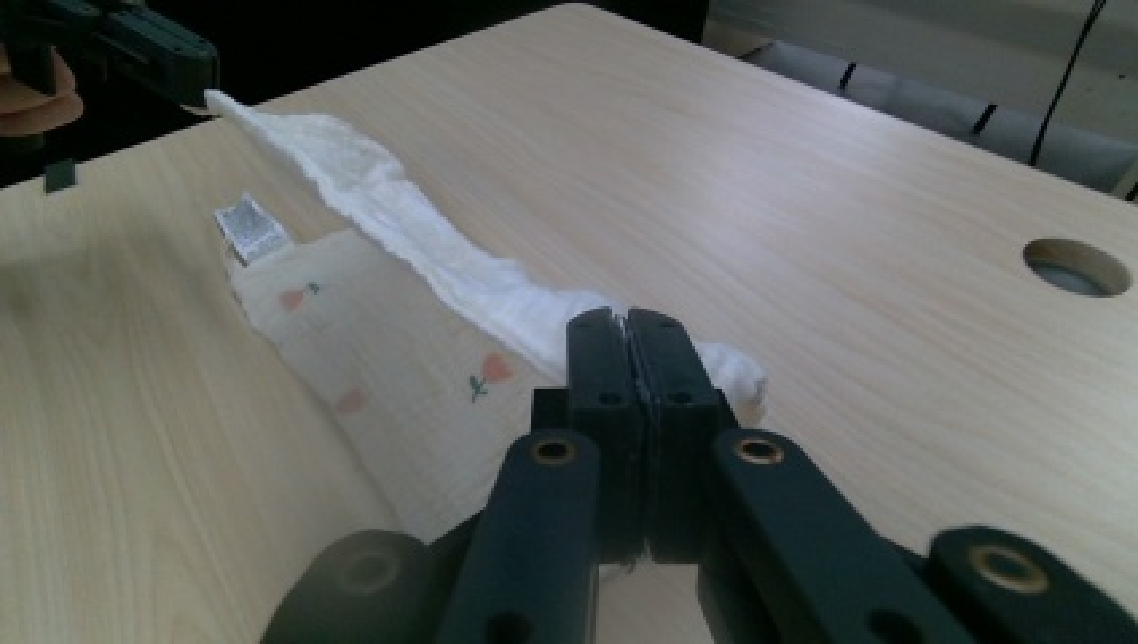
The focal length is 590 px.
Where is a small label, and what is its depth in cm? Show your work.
Location: (253, 234)
Edges: (229, 243), (270, 218)
Apparent span = √((270 − 229)² + (243 − 218)²) = 48 px
True span ≈ 3.1 cm
Distance from the camera = focal length × true span / apparent span = 590 × 3.1 / 48 = 38.1 cm
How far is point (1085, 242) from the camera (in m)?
0.333
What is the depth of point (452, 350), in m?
0.303
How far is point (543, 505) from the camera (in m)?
0.059
